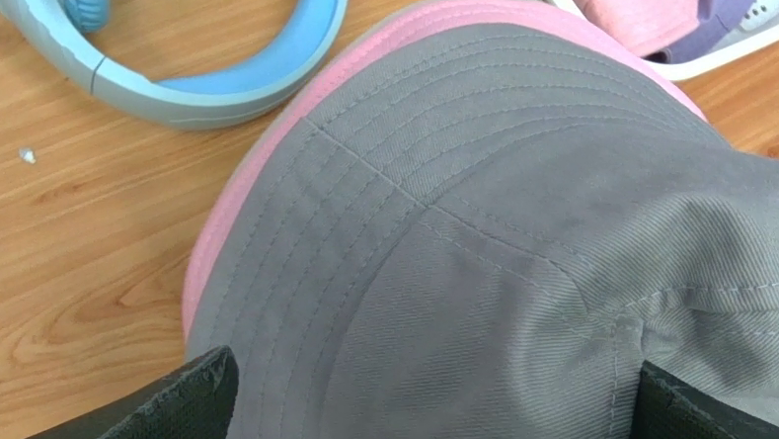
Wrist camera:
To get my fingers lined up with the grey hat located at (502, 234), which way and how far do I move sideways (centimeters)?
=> right 1.8 cm
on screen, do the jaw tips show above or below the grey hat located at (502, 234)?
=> below
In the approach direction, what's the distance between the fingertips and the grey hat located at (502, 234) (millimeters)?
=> roughly 19 mm
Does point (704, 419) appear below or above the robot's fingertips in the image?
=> below
